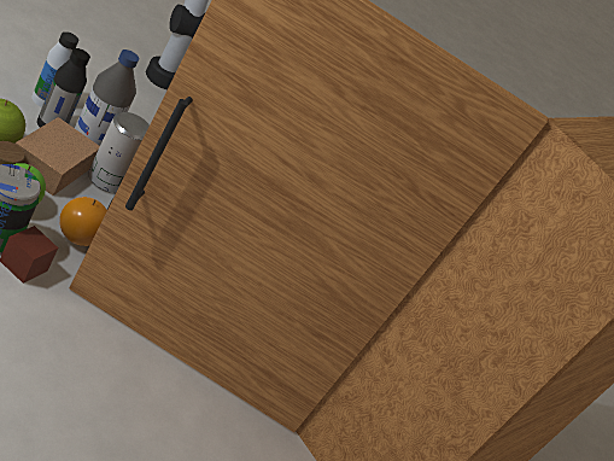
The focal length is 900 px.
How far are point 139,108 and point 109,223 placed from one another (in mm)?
557

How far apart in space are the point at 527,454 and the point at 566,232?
0.547 m

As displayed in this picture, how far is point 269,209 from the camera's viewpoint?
1106 mm

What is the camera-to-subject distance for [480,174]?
101.3 centimetres

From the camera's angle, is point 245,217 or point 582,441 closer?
point 245,217

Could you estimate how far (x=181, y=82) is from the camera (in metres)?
1.056

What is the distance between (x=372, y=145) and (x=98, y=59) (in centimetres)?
89.0

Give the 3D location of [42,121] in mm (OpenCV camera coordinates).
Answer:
(-440, -182, 1486)

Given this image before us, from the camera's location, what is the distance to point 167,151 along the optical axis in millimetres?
1106

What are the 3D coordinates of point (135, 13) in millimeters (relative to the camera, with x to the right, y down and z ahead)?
(-373, -472, 1956)

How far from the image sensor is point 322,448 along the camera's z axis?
1.244m

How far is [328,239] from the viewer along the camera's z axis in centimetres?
110.4

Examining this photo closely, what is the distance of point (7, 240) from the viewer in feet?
3.965

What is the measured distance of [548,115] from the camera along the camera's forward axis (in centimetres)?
280.7

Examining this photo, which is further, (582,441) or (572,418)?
(582,441)

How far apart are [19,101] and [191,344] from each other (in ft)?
1.871
